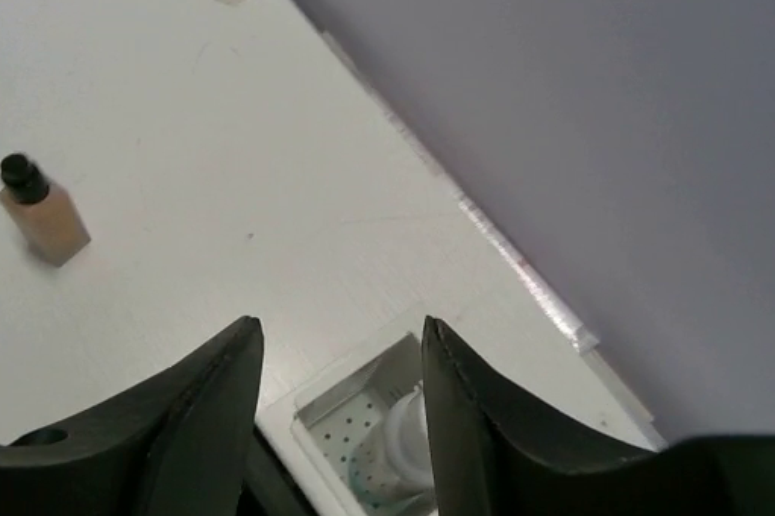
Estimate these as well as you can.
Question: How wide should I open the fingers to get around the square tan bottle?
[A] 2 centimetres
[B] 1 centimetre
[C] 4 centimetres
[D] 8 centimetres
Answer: [C] 4 centimetres

